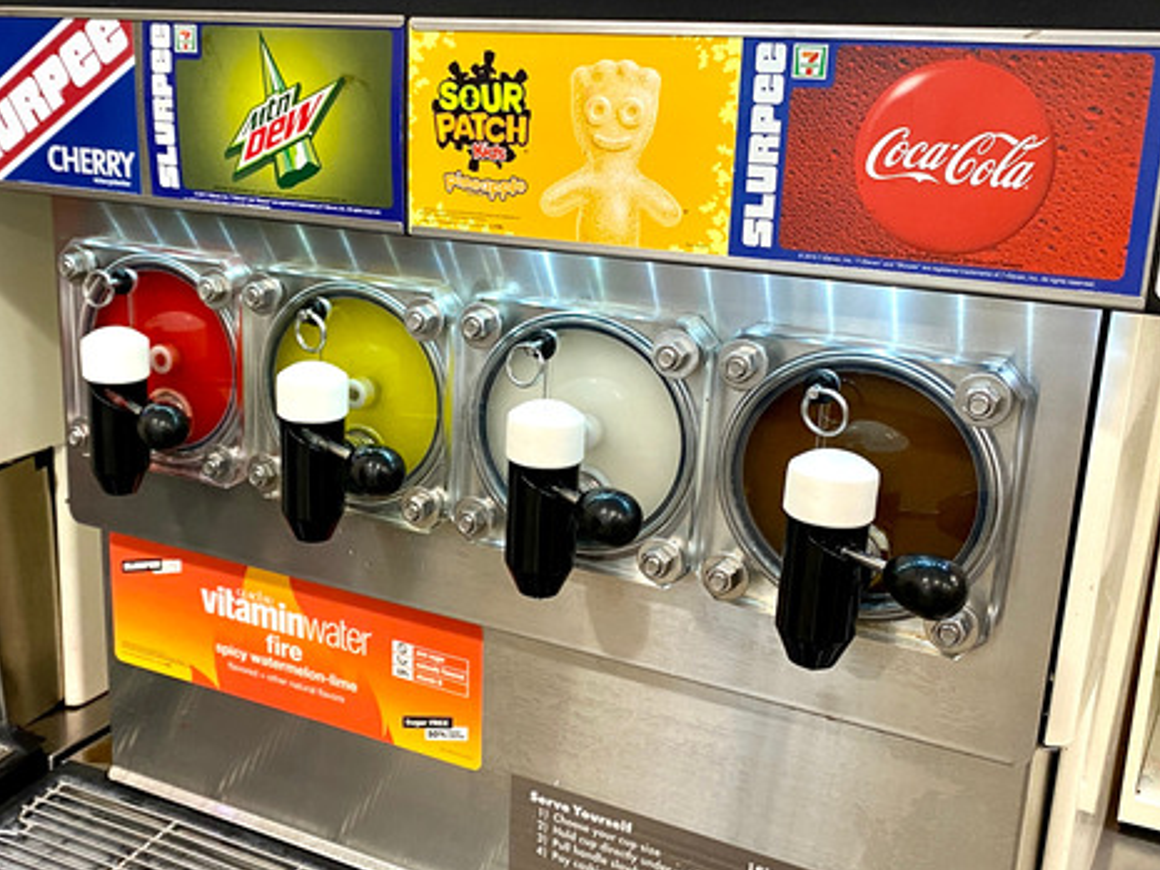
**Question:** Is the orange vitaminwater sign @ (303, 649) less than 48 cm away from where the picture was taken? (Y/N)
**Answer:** N.

